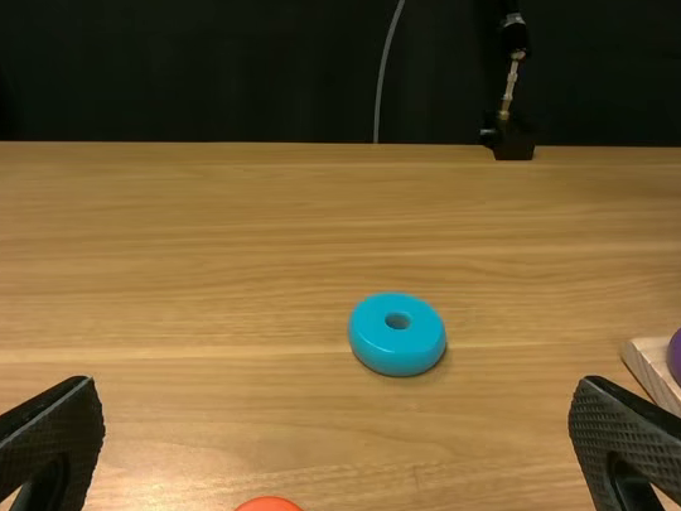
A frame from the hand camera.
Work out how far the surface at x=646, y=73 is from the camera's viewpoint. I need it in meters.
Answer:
0.691 m, roughly.
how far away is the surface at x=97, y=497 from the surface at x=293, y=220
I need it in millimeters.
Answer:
The distance is about 275 mm.
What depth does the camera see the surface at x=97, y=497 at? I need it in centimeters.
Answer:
Roughly 22.9 cm.
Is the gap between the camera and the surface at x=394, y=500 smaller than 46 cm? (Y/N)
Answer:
Y
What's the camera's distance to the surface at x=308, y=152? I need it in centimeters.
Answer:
Somewhere near 58.4 cm.
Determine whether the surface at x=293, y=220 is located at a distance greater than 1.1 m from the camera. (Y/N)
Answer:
N
